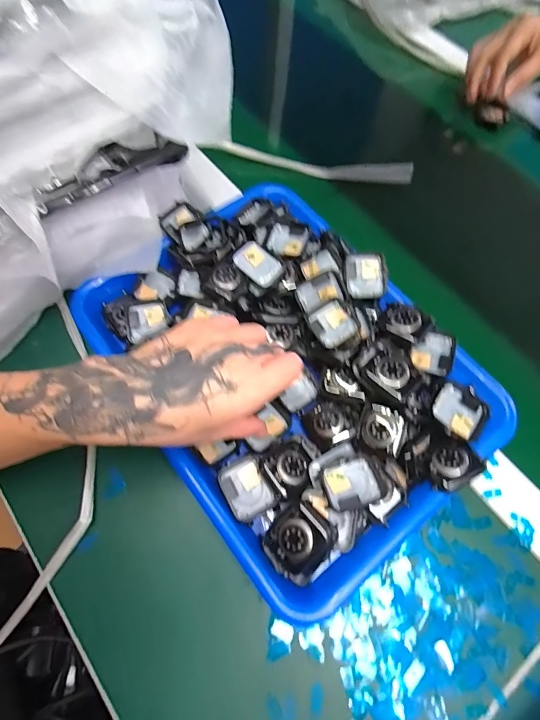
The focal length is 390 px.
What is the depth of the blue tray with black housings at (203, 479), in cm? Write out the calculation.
Edges: (94, 280), (329, 617)
True size: about 36.2 cm
Size in pixels = sqrt((329 - 94)^2 + (617 - 280)^2) = 411 px
Depth = focal length * true size / size in pixels = 390 * 36.2 / 411 = 34.4 cm
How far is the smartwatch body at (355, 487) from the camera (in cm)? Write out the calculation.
Edges: (326, 496), (381, 473)
True size: about 4.5 cm
Size in pixels = sqrt((381 - 326)^2 + (496 - 473)^2) = 60 px
Depth = focal length * true size / size in pixels = 390 * 4.5 / 60 = 29.2 cm
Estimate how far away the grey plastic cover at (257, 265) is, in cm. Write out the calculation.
Edges: (239, 249), (277, 281)
True size: about 4.5 cm
Size in pixels = sqrt((277 - 239)^2 + (281 - 249)^2) = 50 px
Depth = focal length * true size / size in pixels = 390 * 4.5 / 50 = 35.1 cm
